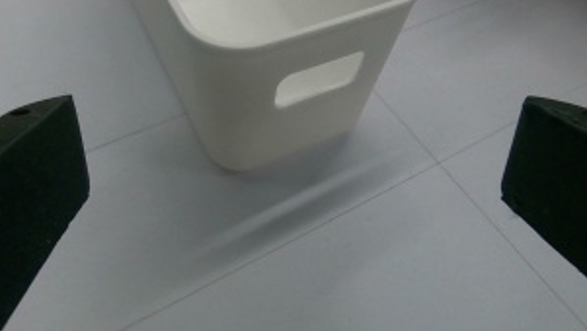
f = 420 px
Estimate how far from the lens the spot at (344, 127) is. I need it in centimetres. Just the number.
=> 22.7
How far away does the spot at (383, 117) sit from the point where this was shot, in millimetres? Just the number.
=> 247
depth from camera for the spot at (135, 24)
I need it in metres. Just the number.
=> 0.269
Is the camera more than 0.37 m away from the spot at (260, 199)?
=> no
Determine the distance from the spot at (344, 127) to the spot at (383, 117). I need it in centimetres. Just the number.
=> 3.3
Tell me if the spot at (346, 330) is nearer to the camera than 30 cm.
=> yes
